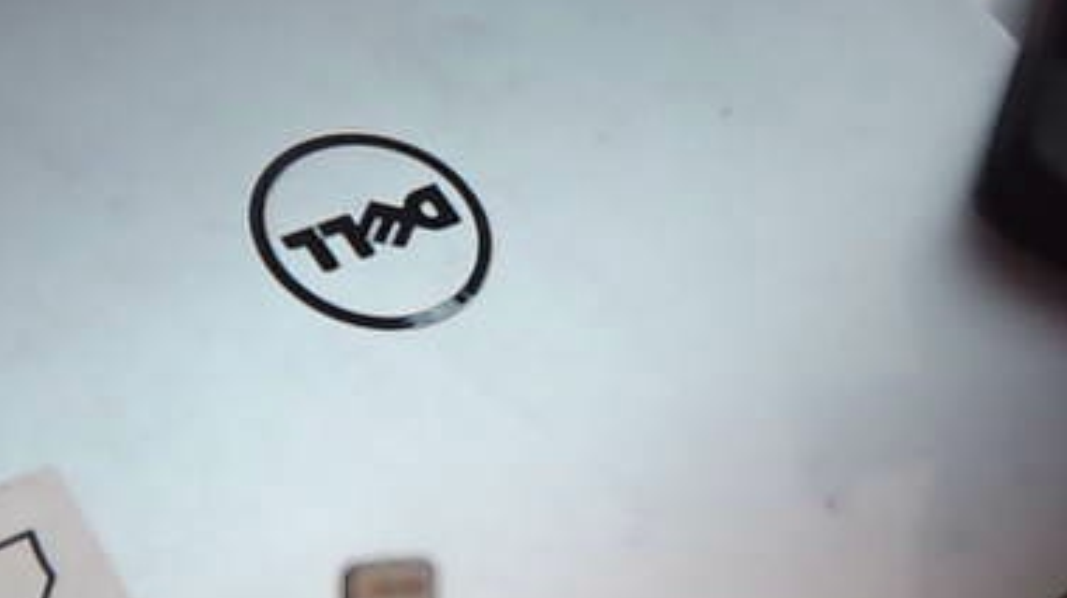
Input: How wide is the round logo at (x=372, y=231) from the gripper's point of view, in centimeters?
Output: 4.0 centimeters, roughly.
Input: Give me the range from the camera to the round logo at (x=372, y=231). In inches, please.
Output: About 8.4 inches from the camera.
